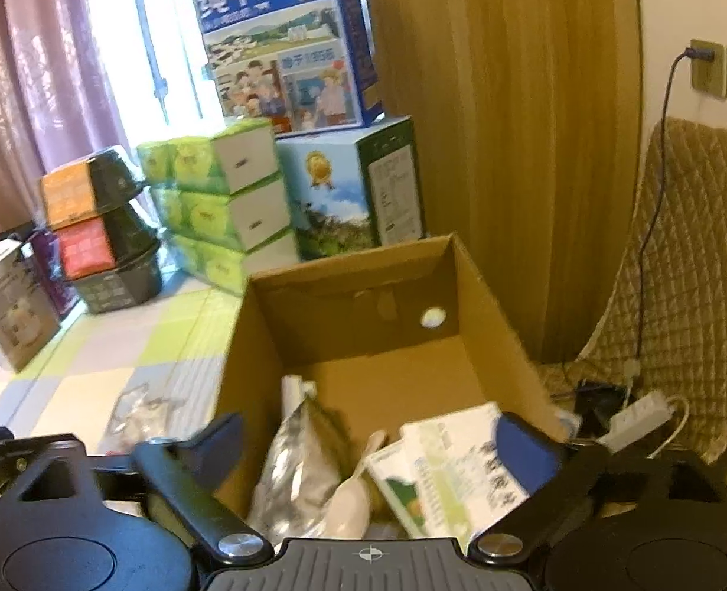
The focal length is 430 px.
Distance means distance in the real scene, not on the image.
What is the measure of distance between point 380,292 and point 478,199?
395 millimetres

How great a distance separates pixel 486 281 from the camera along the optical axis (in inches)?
33.55

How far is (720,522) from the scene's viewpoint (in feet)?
0.156

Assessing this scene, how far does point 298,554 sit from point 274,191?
0.572m

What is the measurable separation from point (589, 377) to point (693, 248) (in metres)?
0.351

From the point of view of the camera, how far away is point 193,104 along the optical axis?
1534 mm

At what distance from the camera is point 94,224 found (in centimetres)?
60.0

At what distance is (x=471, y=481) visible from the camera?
0.846ft

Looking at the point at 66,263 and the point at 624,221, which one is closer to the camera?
the point at 66,263

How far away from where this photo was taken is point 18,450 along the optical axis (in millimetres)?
133

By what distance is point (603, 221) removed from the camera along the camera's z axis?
31.66 inches

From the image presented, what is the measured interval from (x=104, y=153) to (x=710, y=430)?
1.025 m

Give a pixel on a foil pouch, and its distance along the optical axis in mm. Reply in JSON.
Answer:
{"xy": [294, 470], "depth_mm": 310}

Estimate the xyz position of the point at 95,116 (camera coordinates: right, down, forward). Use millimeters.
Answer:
(-973, -659, 1301)

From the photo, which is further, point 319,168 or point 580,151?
point 580,151

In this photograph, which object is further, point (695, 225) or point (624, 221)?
point (624, 221)

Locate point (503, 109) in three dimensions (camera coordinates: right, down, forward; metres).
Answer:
(0.233, -0.313, 0.671)

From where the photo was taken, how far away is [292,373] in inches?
19.41
